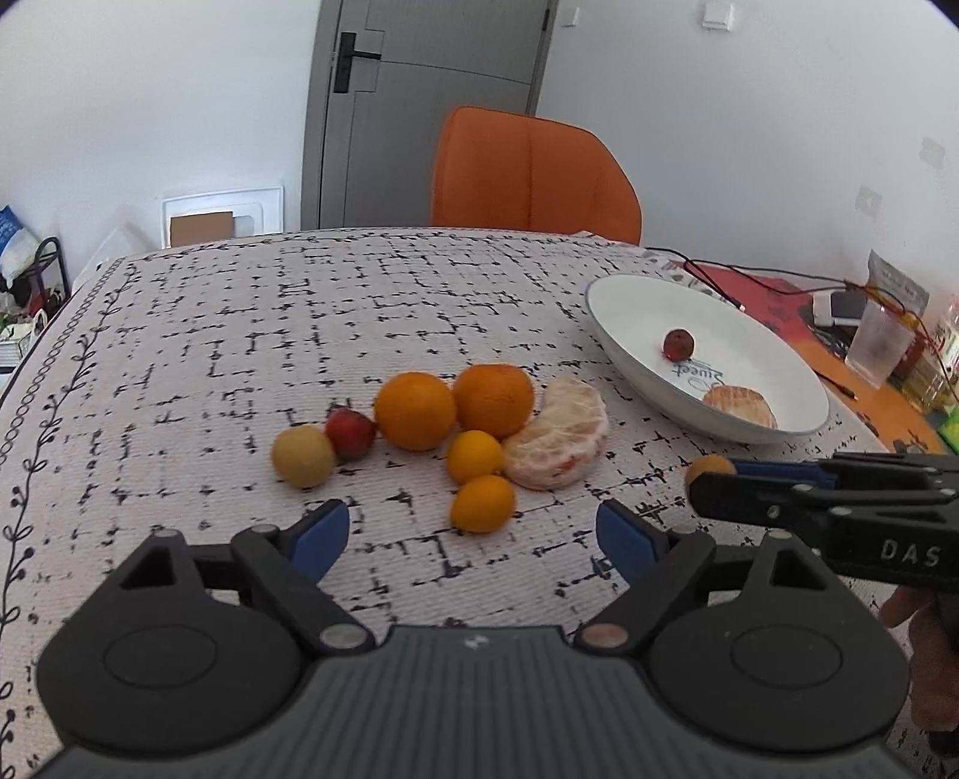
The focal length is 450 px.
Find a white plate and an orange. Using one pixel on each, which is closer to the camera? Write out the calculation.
White plate: pixel (634, 312), depth ≈ 34.3 cm
Orange: pixel (414, 409), depth ≈ 19.2 cm
Depths: 19.2 < 34.3
Closer to the camera: orange
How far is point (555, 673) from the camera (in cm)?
5.1
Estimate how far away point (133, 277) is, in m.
0.306
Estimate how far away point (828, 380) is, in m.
0.388
